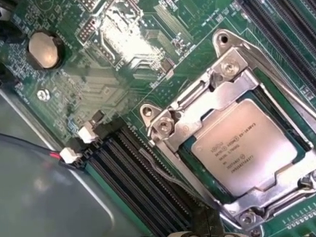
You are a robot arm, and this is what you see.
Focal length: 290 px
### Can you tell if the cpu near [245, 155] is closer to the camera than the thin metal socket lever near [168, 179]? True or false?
true

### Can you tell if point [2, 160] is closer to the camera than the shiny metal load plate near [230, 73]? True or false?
false

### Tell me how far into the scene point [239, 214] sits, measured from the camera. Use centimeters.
The camera is 15.6 centimeters from point [239, 214].

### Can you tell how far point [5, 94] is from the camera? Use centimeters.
Depth: 19.2 centimeters.

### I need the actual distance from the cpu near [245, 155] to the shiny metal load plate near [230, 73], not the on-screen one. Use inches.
Looks like 1.7 inches.

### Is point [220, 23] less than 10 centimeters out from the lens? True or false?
false

